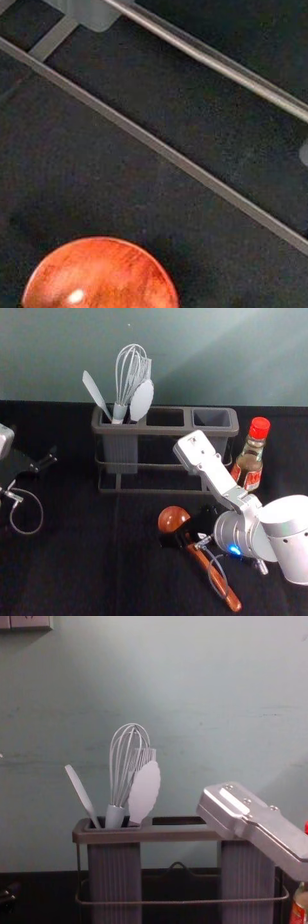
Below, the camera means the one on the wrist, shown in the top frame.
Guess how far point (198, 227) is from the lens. ~0.218 m.
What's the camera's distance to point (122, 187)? ~0.220 m.
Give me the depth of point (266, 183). ~0.233 m.
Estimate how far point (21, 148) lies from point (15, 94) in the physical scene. ~0.031 m.
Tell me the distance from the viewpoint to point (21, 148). ~0.218 m.
